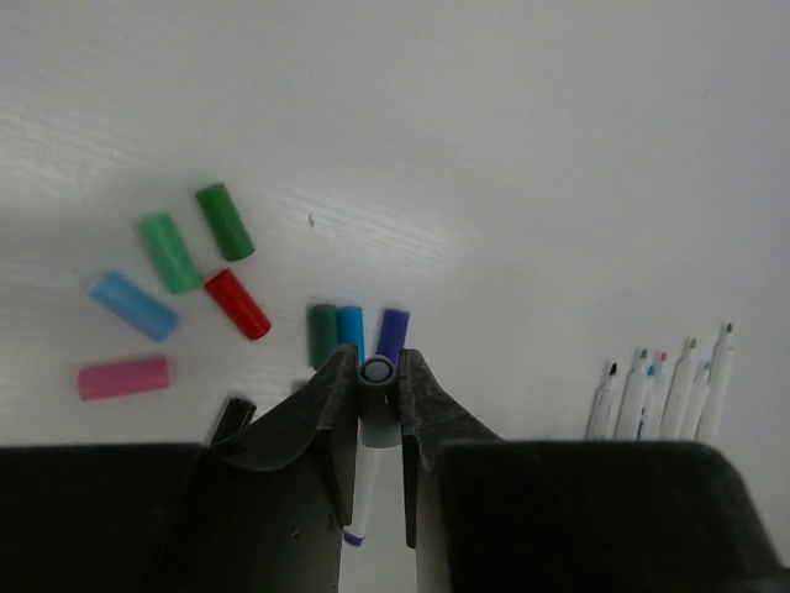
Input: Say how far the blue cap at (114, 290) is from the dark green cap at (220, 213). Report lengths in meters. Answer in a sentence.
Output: A straight line from the blue cap at (114, 290) to the dark green cap at (220, 213) would be 0.047 m long.
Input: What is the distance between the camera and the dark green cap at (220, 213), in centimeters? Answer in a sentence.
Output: The dark green cap at (220, 213) has a depth from the camera of 18.6 cm.
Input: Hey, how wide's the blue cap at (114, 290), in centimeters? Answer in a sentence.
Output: The physical width of the blue cap at (114, 290) comes out to 1.3 cm.
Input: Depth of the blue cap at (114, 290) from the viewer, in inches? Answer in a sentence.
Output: From where the picture was taken, the blue cap at (114, 290) is about 6.8 in away.
